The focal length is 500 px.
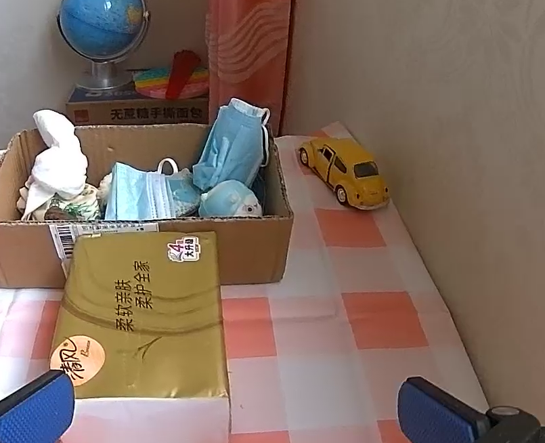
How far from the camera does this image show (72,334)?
24.9 centimetres

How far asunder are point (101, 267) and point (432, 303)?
24.6 centimetres

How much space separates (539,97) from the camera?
0.27 m

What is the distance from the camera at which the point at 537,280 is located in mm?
273

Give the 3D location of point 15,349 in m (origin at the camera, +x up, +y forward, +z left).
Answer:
(-0.086, 0.306, 0.175)

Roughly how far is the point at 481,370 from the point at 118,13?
100.3cm

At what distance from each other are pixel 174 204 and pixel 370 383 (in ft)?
0.70

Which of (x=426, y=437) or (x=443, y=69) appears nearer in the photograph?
(x=426, y=437)

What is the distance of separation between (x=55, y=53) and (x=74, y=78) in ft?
0.28

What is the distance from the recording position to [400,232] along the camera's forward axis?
0.45 metres

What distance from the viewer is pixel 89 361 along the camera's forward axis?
237 mm

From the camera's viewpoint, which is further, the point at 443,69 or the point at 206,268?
the point at 443,69

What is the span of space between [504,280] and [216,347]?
0.19 m

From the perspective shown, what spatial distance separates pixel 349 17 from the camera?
597mm

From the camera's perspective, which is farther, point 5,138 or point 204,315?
point 5,138

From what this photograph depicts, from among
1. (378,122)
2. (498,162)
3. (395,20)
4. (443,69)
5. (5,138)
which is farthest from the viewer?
(5,138)

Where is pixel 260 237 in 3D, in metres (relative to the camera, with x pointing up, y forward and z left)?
(-0.011, 0.347, 0.008)

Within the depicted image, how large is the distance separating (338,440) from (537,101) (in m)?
0.23

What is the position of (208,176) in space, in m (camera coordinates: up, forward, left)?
(0.037, 0.412, 0.053)

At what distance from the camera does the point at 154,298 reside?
0.28 meters

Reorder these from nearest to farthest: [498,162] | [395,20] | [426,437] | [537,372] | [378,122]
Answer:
[426,437] < [537,372] < [498,162] < [395,20] < [378,122]

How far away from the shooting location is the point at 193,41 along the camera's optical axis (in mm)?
1266

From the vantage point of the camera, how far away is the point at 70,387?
0.12 metres
